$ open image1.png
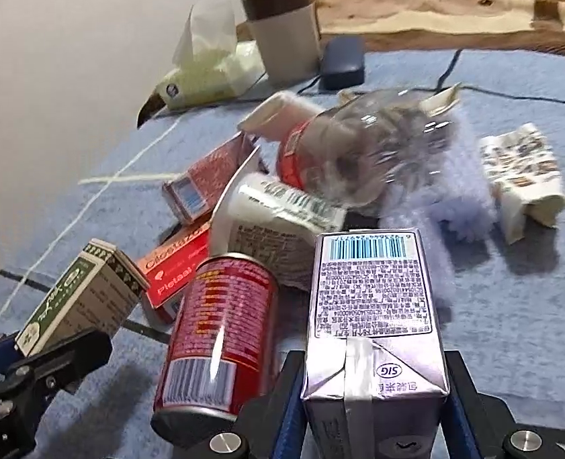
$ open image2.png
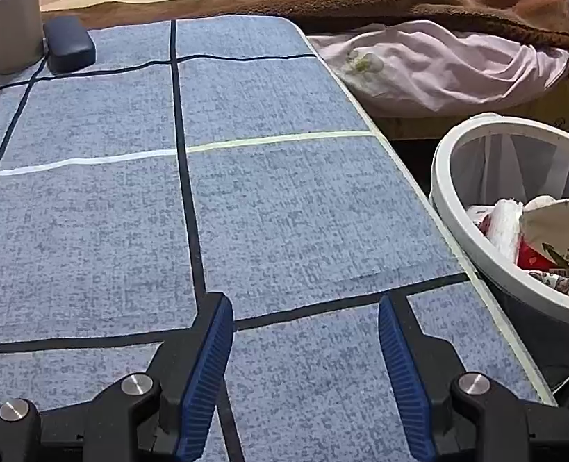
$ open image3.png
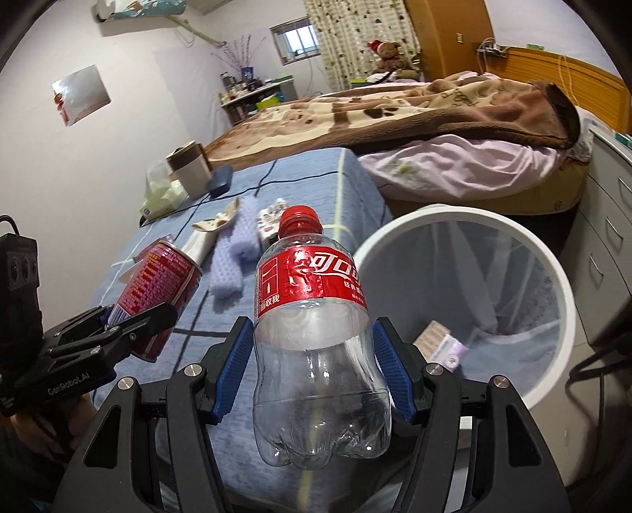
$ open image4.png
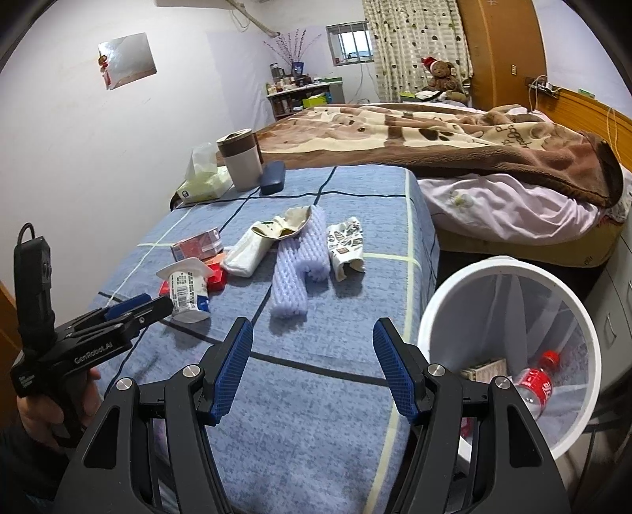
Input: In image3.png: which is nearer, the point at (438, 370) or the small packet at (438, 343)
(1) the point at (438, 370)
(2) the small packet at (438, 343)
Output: 1
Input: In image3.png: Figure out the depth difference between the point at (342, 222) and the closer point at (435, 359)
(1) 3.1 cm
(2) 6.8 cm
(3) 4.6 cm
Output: 2
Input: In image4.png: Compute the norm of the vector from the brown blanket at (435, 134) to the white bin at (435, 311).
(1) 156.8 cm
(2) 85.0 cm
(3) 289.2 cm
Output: 2
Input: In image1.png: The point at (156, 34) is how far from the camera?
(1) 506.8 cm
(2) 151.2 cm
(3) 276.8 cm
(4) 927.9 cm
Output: 2
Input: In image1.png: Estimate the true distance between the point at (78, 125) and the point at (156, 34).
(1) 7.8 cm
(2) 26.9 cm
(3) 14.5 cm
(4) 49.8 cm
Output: 4
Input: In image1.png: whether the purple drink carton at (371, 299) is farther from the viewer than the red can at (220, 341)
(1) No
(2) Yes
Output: 1
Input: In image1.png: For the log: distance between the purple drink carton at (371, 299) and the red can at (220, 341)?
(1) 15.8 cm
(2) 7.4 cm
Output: 2
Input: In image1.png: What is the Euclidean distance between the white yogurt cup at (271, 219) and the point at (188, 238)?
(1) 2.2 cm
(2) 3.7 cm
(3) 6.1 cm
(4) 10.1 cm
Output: 4
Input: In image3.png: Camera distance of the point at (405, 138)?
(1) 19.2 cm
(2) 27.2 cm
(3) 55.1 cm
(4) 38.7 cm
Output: 3
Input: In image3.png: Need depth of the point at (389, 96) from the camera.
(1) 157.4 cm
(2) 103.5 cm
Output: 2
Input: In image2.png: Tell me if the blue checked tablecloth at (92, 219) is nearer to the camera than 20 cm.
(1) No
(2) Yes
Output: 1
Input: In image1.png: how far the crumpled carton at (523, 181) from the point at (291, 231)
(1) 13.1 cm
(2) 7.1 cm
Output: 1
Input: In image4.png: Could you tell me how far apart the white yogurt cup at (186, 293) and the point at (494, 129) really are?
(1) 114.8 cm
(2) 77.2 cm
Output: 1
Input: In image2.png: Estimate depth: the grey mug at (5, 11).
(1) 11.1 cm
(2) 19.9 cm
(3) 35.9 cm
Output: 3
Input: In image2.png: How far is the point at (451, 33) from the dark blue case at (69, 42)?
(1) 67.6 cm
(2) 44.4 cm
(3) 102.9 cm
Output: 1
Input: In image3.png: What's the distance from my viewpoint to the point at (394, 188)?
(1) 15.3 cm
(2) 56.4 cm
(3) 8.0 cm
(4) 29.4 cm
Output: 2
